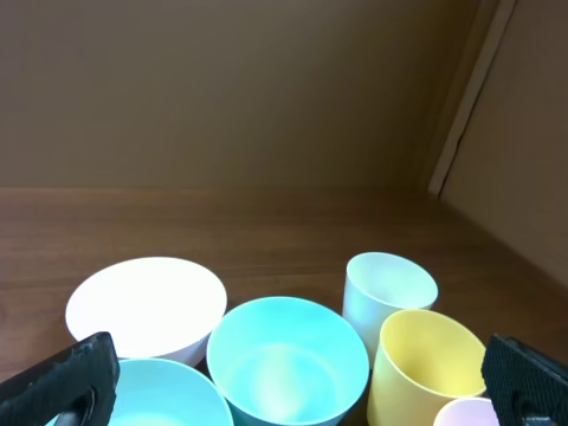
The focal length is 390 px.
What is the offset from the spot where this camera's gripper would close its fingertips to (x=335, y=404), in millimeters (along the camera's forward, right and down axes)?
(202, 34, 115)

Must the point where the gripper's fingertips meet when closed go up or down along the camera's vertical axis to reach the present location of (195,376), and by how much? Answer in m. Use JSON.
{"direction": "down", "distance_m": 0.074}

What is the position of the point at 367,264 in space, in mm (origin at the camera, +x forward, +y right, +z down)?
(349, 77, 47)

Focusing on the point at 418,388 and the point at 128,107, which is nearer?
the point at 418,388

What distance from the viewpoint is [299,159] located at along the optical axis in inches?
26.28

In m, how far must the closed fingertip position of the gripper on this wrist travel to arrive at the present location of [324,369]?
0.255

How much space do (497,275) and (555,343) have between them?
127 millimetres

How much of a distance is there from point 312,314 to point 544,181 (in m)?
0.434

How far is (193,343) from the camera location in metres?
0.285

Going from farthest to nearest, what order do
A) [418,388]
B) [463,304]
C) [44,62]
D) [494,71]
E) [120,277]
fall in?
[494,71] > [44,62] > [463,304] > [120,277] > [418,388]

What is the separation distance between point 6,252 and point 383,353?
40.6 centimetres

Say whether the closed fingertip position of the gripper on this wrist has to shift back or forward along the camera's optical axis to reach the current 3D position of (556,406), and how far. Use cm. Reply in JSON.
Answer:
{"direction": "back", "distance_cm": 2.8}

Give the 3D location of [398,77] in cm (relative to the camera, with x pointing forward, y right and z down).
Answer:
(64.7, 19.7, -23.3)

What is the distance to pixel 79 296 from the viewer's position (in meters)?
0.314

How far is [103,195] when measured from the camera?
0.568 meters

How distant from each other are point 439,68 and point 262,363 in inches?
23.16

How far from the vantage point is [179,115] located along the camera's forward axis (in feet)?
1.892

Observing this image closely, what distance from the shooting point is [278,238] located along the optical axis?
52.3 centimetres

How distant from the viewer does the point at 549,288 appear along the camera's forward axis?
49.6 cm

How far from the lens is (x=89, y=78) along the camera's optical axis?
52.3 centimetres

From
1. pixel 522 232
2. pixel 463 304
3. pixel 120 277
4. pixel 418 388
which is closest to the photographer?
pixel 418 388

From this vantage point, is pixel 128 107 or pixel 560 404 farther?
pixel 128 107

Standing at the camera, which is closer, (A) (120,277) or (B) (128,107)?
(A) (120,277)

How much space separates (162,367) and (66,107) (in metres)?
0.420

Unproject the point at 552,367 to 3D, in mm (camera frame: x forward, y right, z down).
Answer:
(70, 52, 30)

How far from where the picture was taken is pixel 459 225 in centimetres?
64.1

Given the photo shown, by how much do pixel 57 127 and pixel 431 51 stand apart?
0.592m
